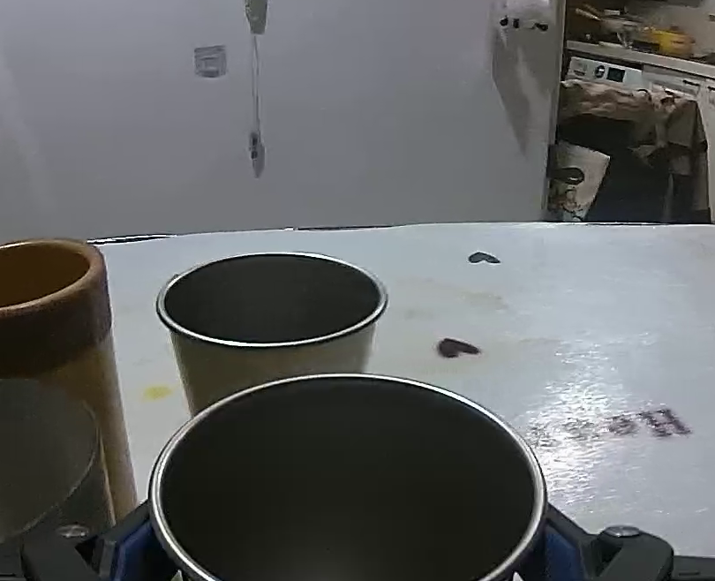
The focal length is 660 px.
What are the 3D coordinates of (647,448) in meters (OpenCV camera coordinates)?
(0.156, 0.082, 0.322)

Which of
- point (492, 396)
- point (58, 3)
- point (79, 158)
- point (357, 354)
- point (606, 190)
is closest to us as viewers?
point (357, 354)

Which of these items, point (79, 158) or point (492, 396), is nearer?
point (492, 396)

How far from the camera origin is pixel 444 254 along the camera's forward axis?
572 millimetres

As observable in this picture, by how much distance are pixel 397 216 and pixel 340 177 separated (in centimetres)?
13.7

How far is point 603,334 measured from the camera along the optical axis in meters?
0.444

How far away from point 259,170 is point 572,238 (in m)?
0.710

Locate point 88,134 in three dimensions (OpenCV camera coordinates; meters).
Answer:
(-0.483, -0.289, 1.105)

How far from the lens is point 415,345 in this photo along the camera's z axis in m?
0.420

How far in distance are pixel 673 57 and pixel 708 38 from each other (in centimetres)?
32.9

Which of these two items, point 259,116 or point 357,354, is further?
point 259,116

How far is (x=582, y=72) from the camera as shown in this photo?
9.761ft

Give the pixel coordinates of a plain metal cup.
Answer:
(270, 330)

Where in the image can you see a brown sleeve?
[349, 523]

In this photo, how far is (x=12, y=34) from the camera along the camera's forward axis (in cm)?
100.3

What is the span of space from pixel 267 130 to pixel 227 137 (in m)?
0.074

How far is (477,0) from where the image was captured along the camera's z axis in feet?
3.703

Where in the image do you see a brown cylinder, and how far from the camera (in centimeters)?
[23,338], 19.2 centimeters

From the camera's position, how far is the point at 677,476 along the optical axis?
0.984ft

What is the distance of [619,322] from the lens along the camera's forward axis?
461mm
